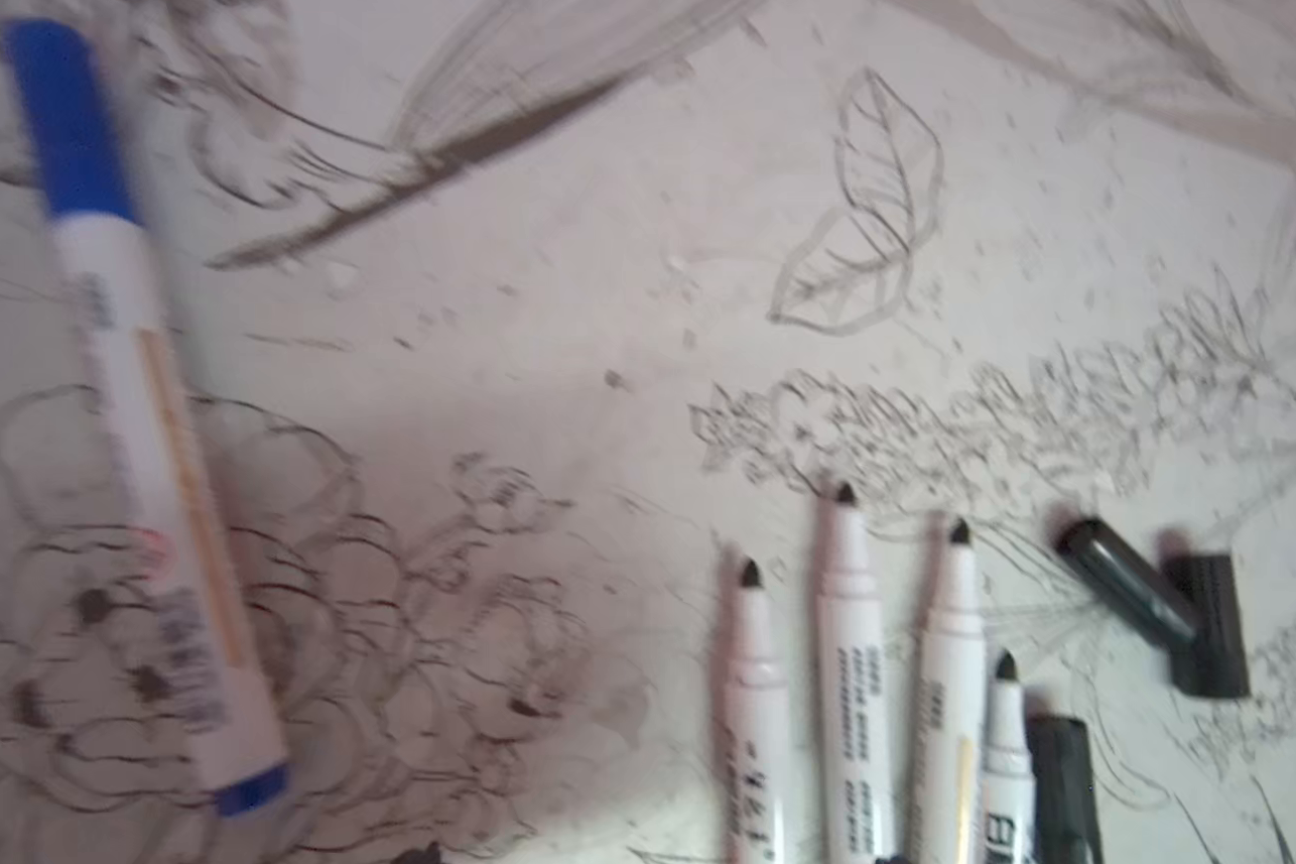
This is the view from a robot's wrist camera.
Question: Compared with the left side of the image, does the right side show more or less of the black pen cap at (1110, 565)? Answer in JSON.
Answer: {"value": "more"}

Question: Placing a thin print of this photo face down on a lightbox and looking down through the paper, which side would the blue cap at (82, 178) appear on: right or left? Answer in JSON.
Answer: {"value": "right"}

Question: With x set to the blue cap at (82, 178)'s center column, would img[:, x:] contain the black pen cap at (1110, 565)'s center? Answer in JSON.
Answer: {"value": "yes"}

